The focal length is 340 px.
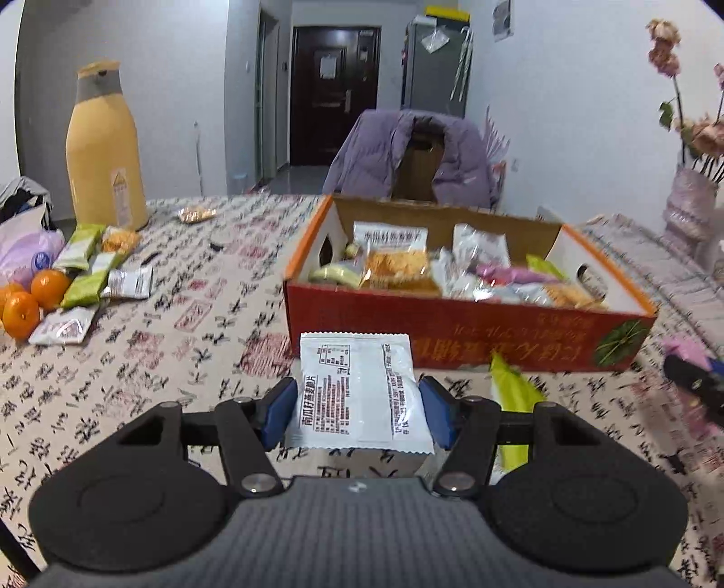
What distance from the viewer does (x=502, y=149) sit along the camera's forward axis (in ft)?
6.094

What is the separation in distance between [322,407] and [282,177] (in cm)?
411.3

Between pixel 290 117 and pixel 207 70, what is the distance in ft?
7.358

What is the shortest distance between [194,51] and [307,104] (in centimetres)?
233.5

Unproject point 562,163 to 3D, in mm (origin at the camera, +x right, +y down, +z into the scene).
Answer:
(895, -613, 1210)

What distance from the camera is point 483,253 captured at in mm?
396

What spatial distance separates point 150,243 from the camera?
1.439ft

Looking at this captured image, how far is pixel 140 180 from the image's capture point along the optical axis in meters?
0.468

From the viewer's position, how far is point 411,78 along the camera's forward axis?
245.4 centimetres

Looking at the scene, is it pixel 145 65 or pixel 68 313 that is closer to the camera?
pixel 68 313

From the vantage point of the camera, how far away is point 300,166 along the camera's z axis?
438.7 cm

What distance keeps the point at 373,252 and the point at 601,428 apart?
9.30 inches

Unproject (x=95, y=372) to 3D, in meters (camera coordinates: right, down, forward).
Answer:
(-0.226, 0.061, 0.220)

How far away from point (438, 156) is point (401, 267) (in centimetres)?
99.7

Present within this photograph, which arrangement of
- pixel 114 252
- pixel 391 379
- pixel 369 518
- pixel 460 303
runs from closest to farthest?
pixel 369 518
pixel 391 379
pixel 460 303
pixel 114 252

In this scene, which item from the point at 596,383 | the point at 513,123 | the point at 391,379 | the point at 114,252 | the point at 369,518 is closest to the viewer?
the point at 369,518

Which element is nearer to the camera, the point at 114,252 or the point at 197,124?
the point at 114,252

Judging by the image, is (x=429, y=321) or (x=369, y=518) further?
(x=429, y=321)

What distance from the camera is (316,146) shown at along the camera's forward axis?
169.70 inches

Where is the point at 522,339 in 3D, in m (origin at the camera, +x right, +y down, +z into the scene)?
(0.123, 0.028, 0.235)

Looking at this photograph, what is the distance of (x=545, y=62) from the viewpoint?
3.875 feet

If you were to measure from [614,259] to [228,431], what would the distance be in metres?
0.676

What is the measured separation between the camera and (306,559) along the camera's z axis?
0.039 meters
